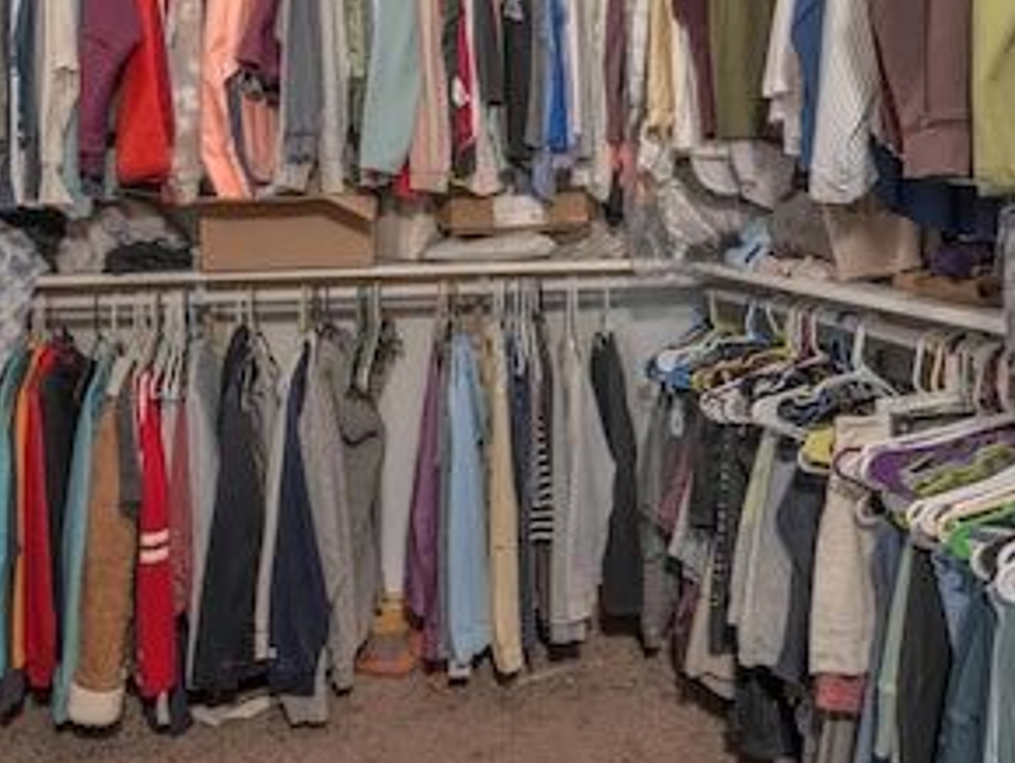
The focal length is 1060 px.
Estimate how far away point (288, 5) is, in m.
2.308
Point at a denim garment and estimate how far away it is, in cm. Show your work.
Location: (467, 512)
Edges: (463, 334), (467, 666)
Apparent size = sqrt((467 - 463)**2 + (666 - 334)**2) = 332 px
True size ~ 79.4 cm
Depth = focal length * true size / apparent size = 1060 * 79.4 / 332 = 253.5 cm
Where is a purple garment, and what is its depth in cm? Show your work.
Location: (425, 516)
Edges: (428, 656), (439, 341)
Apparent size = sqrt((439 - 428)**2 + (656 - 341)**2) = 315 px
True size ~ 76.8 cm
Depth = focal length * true size / apparent size = 1060 * 76.8 / 315 = 258.4 cm
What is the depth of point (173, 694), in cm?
243.0
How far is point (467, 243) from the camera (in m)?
2.684
